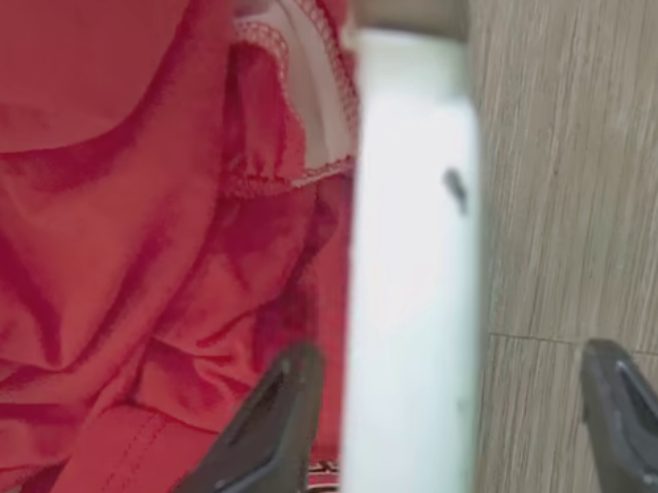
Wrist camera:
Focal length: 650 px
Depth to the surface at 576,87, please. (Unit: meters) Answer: 0.190 m
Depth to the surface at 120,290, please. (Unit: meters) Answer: 0.164 m
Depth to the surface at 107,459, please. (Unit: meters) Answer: 0.180 m
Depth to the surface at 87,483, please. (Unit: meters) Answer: 0.180 m
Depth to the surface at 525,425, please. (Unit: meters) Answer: 0.218 m
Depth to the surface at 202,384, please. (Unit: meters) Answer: 0.182 m
